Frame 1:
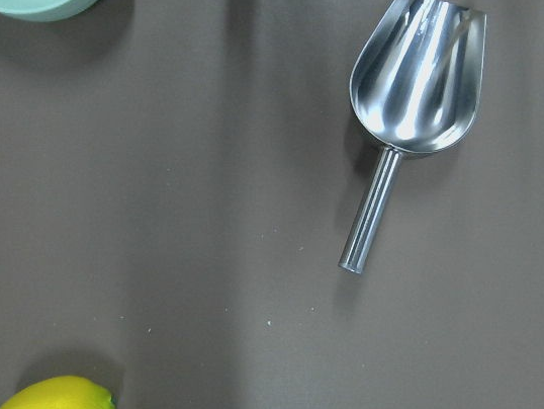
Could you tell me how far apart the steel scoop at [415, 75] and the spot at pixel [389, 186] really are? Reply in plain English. ~98 mm
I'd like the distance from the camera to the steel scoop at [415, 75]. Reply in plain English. Maybe 367 mm.
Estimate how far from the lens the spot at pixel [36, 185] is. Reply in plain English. 393 mm or so.
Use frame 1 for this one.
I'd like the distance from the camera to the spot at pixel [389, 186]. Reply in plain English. It's 336 mm away.
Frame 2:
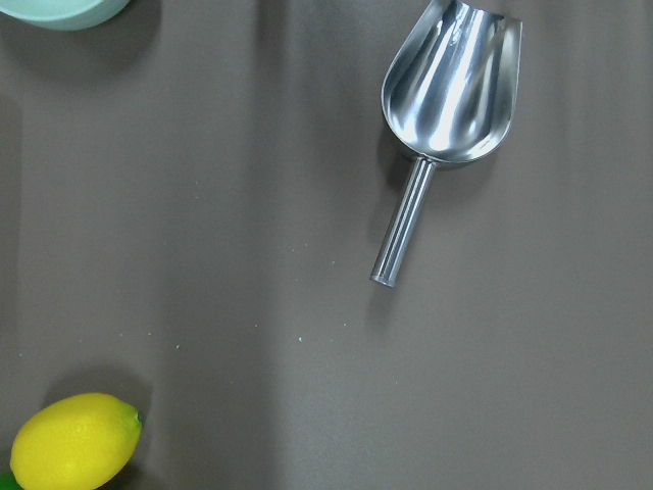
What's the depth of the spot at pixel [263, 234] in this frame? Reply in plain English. I'd say 379 mm.
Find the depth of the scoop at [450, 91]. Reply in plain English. 362 mm, roughly.
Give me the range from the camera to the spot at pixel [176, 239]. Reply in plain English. The depth is 378 mm.
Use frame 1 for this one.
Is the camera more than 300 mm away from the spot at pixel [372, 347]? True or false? true
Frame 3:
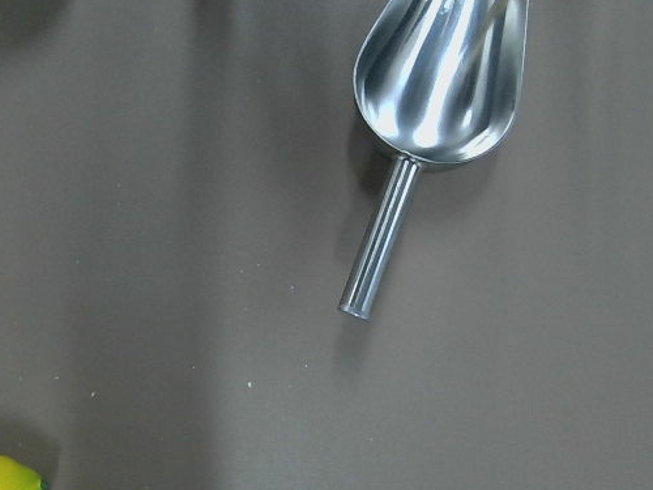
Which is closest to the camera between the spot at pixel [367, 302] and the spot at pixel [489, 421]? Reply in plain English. Should be the spot at pixel [367, 302].
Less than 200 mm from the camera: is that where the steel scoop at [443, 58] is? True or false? false
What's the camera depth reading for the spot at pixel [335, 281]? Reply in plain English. It's 384 mm away.
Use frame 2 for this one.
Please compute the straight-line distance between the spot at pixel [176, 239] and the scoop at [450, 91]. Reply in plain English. 244 mm or so.
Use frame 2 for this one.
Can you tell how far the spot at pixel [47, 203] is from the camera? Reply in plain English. It's roughly 379 mm from the lens.
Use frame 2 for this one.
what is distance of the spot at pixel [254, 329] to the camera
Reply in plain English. Estimated at 377 mm.
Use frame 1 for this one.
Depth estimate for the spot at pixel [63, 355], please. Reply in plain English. It's about 384 mm away.
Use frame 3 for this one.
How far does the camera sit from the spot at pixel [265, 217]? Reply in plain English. 383 mm or so.
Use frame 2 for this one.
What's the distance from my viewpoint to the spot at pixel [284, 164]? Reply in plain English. About 381 mm.
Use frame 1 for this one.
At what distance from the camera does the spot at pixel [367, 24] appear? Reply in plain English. Approximately 391 mm.
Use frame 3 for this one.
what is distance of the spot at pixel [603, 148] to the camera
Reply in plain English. About 400 mm.
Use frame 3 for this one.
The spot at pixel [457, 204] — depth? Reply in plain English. It's roughly 392 mm from the lens.
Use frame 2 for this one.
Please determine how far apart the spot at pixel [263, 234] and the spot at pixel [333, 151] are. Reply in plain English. Roughly 87 mm.
